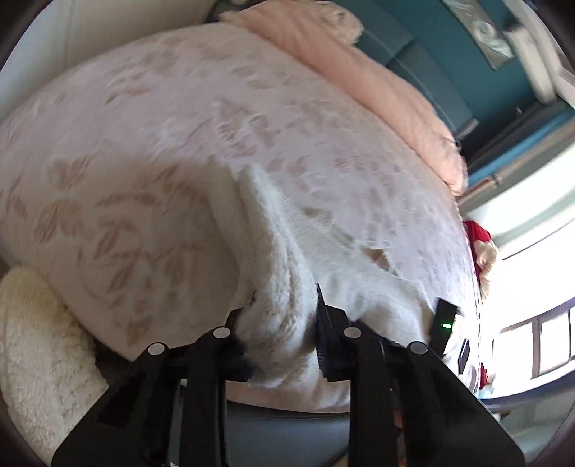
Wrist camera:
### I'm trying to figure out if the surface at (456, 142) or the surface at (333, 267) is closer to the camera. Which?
the surface at (333, 267)

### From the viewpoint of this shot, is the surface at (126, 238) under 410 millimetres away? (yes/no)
yes

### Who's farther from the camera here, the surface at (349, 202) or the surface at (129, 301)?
the surface at (349, 202)

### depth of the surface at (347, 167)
487 millimetres

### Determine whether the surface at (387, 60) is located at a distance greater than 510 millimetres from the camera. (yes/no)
yes

